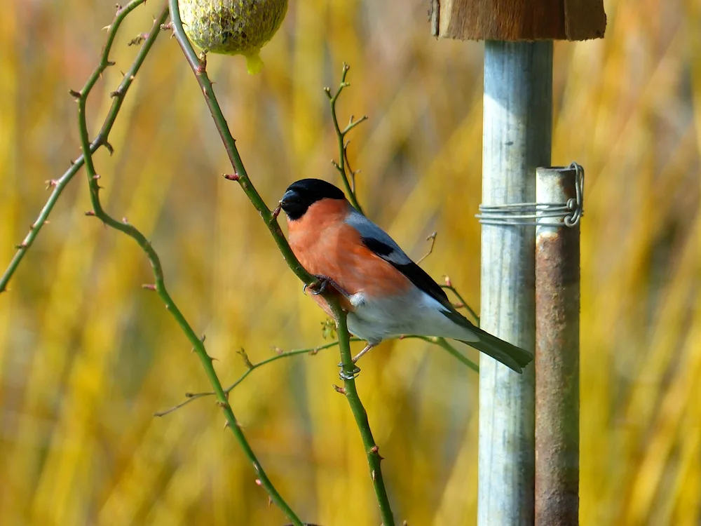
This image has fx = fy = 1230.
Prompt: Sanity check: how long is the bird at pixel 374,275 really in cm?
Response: 14.6 cm

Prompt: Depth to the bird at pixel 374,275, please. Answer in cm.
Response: 60.2 cm

